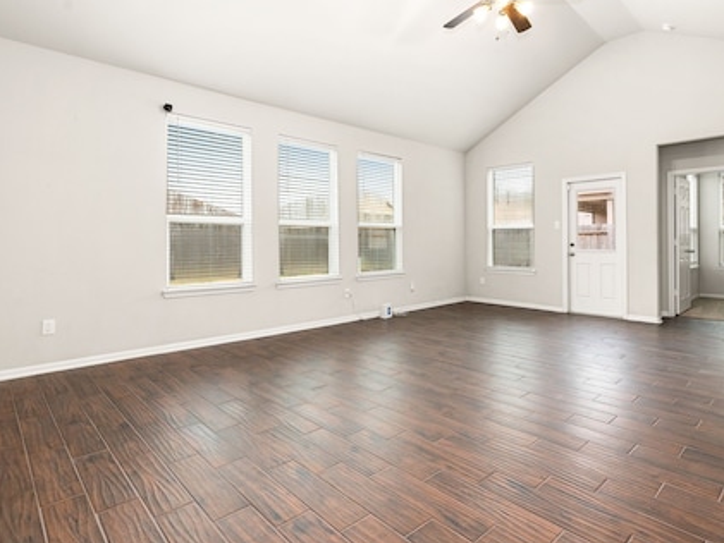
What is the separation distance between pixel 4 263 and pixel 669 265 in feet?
24.1

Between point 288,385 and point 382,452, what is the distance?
4.35ft

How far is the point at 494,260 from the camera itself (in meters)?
7.32

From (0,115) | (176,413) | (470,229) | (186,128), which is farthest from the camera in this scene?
(470,229)

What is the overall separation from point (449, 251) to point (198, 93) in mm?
4536

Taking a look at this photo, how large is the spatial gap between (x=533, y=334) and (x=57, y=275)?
4710 millimetres

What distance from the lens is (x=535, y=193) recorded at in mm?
6551

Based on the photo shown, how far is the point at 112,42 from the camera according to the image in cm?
387

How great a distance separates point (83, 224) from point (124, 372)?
52.6 inches

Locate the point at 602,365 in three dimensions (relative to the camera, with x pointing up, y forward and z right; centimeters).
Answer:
(-82, 365, 214)

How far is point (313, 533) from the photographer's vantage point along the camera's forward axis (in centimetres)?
173

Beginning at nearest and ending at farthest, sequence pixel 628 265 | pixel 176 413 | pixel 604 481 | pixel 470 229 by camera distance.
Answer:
pixel 604 481, pixel 176 413, pixel 628 265, pixel 470 229

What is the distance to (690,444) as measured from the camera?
7.22 ft

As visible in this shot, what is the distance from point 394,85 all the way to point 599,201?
337 centimetres

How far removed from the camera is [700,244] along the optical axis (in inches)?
300

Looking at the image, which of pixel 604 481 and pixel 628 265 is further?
pixel 628 265

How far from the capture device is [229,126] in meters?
4.86

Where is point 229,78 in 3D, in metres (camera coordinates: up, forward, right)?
(2.02, 4.55, -1.34)

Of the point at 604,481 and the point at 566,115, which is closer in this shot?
the point at 604,481

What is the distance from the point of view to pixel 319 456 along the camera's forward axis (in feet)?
7.65

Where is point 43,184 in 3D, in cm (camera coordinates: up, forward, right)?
(74, 390, -260)

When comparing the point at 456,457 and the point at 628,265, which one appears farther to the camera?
the point at 628,265

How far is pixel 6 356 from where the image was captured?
3854 millimetres
